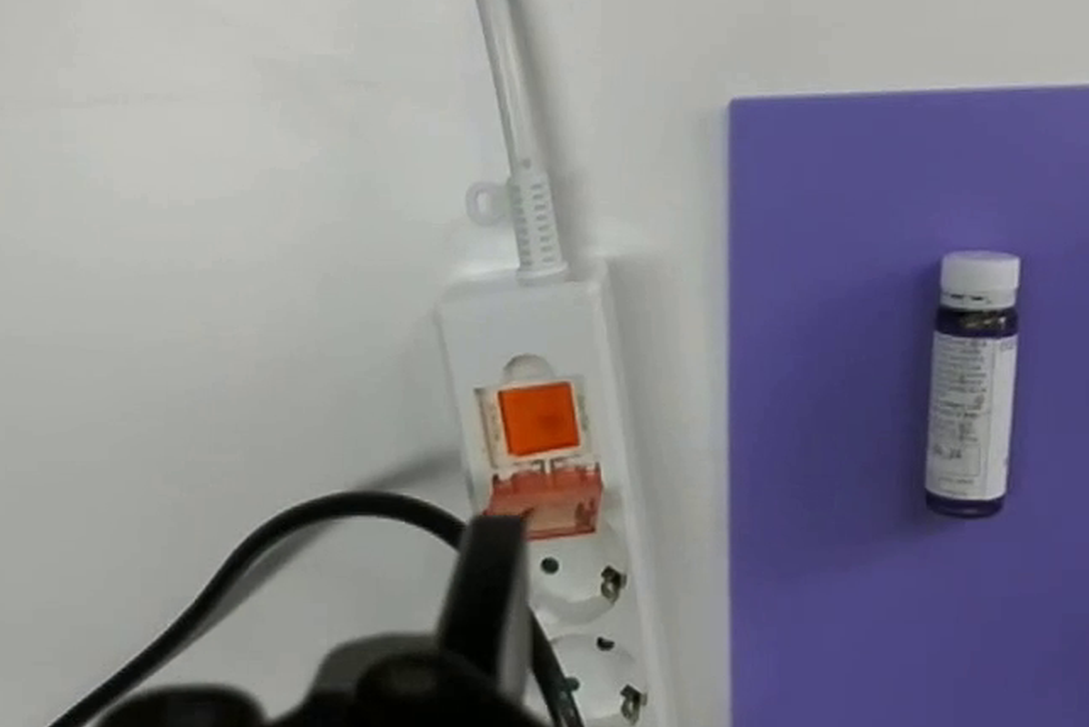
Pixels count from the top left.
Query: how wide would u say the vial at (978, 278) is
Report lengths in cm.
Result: Approximately 2.4 cm.
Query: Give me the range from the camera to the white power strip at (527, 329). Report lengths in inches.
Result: About 14.1 in from the camera.
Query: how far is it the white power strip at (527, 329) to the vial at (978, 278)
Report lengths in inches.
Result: About 5.2 in, straight-line.
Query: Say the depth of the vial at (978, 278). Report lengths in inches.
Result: 14.3 in, roughly.
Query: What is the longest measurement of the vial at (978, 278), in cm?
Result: I'd guess 8.1 cm.
